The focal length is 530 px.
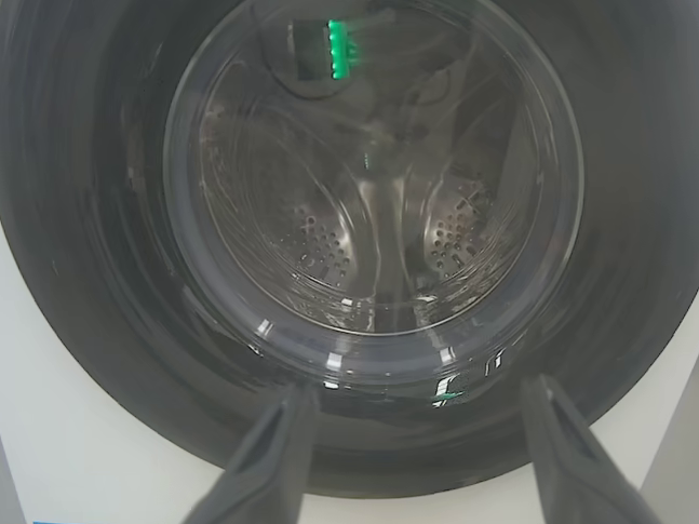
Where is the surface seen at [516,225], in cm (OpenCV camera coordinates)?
(13.3, -2.9, 40.9)

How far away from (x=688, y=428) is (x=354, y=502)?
0.799 metres

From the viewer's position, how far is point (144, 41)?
0.349 meters

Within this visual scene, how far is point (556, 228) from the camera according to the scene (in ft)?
1.286

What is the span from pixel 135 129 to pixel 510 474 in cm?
40.9

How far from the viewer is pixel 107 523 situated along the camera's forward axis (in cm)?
49.3

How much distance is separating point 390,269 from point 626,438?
271 millimetres

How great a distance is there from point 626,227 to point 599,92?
9.5 cm

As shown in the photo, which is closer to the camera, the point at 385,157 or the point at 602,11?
the point at 602,11

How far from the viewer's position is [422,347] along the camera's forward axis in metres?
0.451

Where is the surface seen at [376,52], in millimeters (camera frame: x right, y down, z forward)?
(20, -137, 373)

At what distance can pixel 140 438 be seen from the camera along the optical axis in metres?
0.457

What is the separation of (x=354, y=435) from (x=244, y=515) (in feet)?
1.205

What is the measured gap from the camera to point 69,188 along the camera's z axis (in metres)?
0.368

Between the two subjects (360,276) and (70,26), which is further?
(360,276)

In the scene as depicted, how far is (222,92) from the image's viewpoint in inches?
15.05

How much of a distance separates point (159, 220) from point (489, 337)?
10.47 inches

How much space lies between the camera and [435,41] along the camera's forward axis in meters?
0.362

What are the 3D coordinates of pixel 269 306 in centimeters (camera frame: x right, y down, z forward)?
(-6.1, 3.7, 44.0)

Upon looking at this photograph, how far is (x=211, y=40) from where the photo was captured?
14.24 inches
